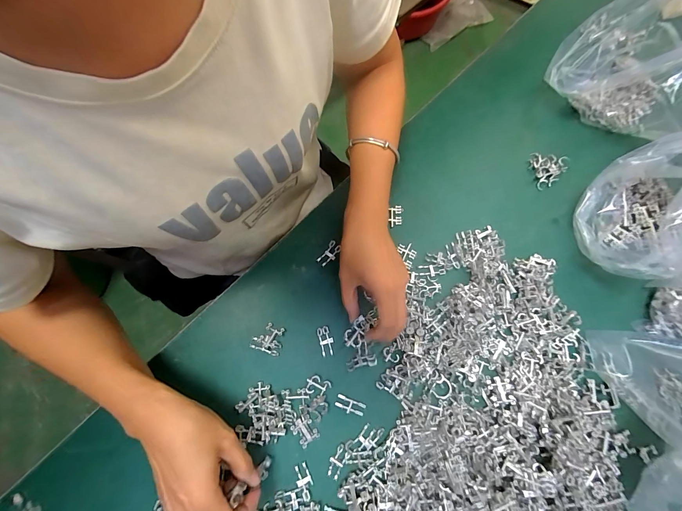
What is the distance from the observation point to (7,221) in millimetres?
187

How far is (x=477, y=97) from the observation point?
0.442 metres

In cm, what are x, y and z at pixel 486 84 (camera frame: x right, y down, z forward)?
(21.9, -25.7, 44.5)

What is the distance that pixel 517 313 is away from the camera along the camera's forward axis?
353 millimetres

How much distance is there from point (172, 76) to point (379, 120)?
22.9cm

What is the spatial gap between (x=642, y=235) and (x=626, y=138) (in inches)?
6.05

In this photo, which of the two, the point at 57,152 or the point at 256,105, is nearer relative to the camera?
the point at 57,152

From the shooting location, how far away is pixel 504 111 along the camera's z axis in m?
0.439

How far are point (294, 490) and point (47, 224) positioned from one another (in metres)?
0.319

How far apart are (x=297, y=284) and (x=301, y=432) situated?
6.34 inches

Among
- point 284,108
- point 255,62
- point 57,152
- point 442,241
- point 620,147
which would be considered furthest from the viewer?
point 620,147

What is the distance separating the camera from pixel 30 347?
0.272 metres

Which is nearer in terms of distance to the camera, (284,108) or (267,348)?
(284,108)

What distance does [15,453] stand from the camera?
3.207 feet

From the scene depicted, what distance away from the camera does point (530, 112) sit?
441 mm

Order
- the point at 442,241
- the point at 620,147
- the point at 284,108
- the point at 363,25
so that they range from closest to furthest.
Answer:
the point at 284,108
the point at 363,25
the point at 442,241
the point at 620,147

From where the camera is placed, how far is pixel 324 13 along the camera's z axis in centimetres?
21.6

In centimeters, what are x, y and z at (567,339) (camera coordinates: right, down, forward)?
(26.5, 9.9, 34.6)

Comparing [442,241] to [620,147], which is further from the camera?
[620,147]

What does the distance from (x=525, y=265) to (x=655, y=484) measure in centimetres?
22.4

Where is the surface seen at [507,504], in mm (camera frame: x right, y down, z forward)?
(152, 227, 269)

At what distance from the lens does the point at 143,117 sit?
17.6 cm

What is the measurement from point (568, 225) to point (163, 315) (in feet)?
3.755
